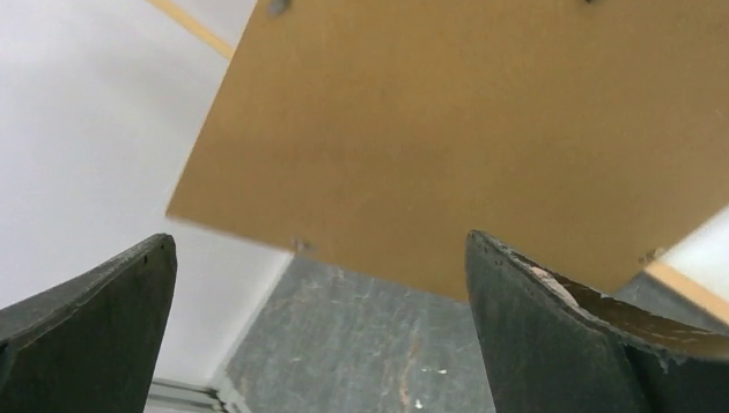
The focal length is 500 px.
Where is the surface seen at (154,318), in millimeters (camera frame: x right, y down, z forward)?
(-54, 29, 126)

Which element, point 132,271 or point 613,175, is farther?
point 613,175

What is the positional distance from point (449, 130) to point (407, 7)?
0.296ft

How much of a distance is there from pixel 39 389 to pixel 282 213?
11.34 inches

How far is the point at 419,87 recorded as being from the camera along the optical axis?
31.0cm

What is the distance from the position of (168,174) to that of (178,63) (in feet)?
0.49

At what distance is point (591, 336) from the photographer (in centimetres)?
8.1

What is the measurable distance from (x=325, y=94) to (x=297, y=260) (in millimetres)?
529

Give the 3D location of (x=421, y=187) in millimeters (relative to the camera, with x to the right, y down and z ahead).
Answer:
(40, -14, 365)

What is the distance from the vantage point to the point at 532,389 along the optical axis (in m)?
0.10

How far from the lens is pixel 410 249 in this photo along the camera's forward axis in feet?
1.34

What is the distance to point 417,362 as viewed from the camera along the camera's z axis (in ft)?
2.00

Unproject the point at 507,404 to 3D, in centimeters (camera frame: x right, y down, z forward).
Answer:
(3.2, 4.5, 12.0)

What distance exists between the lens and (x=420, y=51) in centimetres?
29.4

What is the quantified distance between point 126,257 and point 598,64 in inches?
12.01

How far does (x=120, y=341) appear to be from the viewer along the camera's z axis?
0.344ft

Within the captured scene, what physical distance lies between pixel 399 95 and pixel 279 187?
0.10 metres

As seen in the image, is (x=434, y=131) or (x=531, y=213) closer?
(x=434, y=131)

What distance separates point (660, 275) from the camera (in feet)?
1.59

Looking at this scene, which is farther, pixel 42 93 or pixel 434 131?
pixel 42 93

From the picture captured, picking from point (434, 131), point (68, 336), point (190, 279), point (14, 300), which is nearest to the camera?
point (68, 336)

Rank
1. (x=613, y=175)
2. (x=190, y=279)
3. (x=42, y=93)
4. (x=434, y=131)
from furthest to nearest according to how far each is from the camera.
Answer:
(x=190, y=279) → (x=42, y=93) → (x=613, y=175) → (x=434, y=131)

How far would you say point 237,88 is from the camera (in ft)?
0.96
